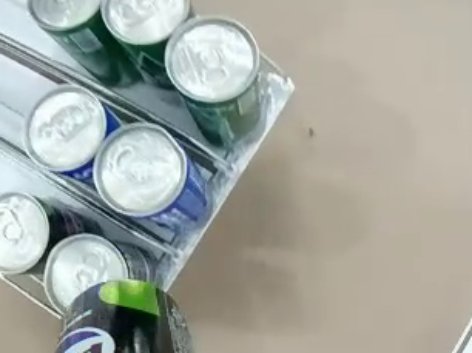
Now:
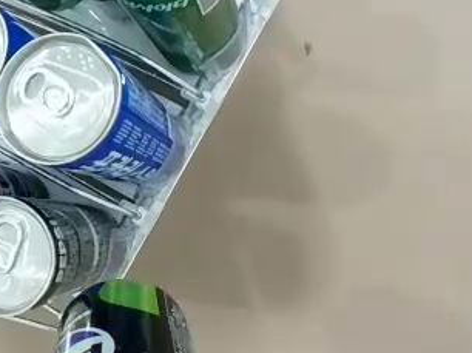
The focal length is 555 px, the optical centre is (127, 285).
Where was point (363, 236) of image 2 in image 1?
[347, 279]
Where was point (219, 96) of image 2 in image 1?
[242, 166]
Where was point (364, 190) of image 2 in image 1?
[350, 244]
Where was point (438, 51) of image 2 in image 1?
[414, 136]
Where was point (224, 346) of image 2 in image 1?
out of view
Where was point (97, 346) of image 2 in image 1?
moved
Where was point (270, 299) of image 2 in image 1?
[274, 326]
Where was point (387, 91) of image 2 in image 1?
[372, 167]
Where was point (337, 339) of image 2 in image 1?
out of view
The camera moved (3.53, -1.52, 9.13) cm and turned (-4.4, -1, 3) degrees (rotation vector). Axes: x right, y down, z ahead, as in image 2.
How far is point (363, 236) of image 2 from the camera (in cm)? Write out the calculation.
In image 1: (347, 279)
Lens distortion: too large to triangulate
Depth by eye ≈ 31.1 cm
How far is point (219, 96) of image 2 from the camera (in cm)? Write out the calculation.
In image 1: (242, 166)
Lens distortion: too large to triangulate
Depth by eye ≈ 32.0 cm
